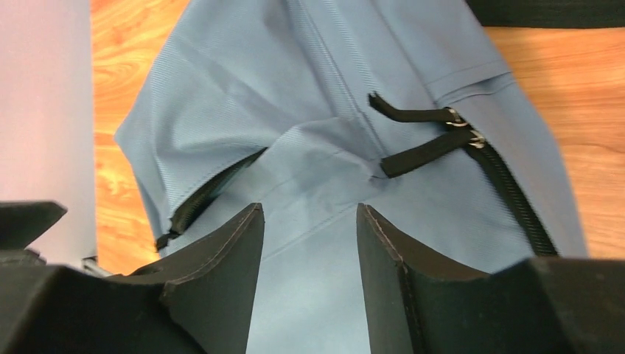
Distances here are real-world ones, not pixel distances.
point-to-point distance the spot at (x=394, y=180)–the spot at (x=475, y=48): 87 mm
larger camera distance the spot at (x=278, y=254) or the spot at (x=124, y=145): The spot at (x=124, y=145)
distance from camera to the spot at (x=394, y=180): 184 mm
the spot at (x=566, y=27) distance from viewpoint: 198 mm
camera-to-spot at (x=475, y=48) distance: 177 mm
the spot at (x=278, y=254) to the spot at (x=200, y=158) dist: 92 mm
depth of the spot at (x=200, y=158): 184 mm
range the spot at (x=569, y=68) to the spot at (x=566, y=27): 26 mm
